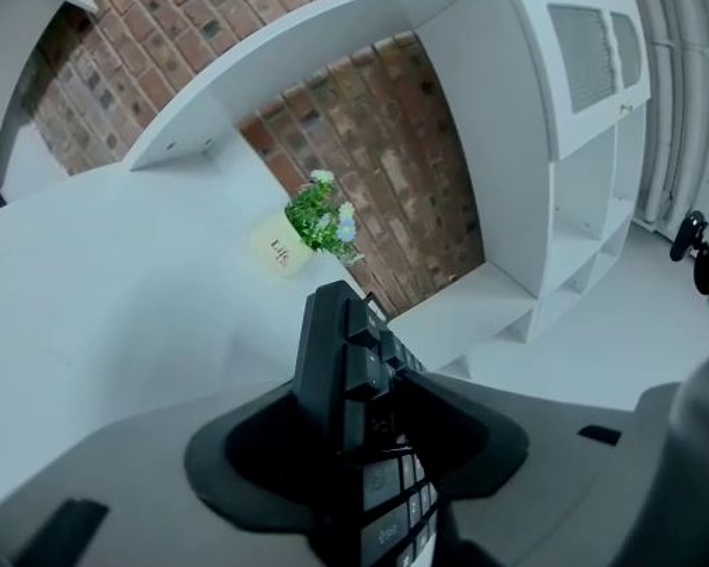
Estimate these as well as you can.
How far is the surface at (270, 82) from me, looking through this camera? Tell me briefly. From the viewpoint of this photo, the surface at (270, 82) is 21.1 centimetres away.
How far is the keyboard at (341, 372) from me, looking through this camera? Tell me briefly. The range from the camera to the keyboard at (341, 372) is 8.1 centimetres.
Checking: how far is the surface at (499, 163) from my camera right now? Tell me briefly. The surface at (499, 163) is at a depth of 35.9 centimetres.
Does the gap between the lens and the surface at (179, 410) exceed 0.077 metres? Yes.
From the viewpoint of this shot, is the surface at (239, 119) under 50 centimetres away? Yes.
